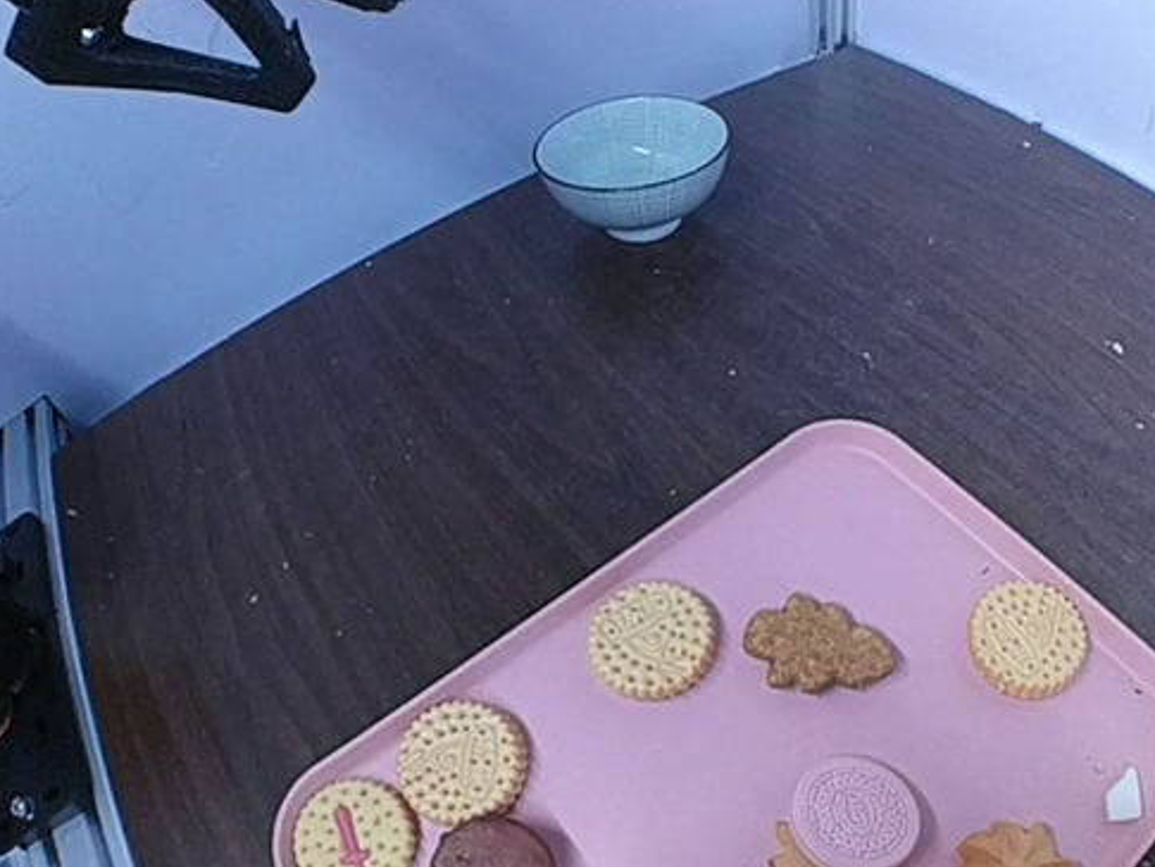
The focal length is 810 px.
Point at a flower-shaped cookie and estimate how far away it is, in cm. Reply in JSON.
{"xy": [815, 646], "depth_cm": 28.7}
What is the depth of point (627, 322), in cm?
42.3
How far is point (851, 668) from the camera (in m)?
0.280
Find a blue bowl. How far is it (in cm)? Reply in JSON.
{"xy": [629, 163], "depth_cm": 46.9}
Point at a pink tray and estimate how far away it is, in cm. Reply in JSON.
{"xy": [656, 801], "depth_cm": 26.7}
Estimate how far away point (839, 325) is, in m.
0.407
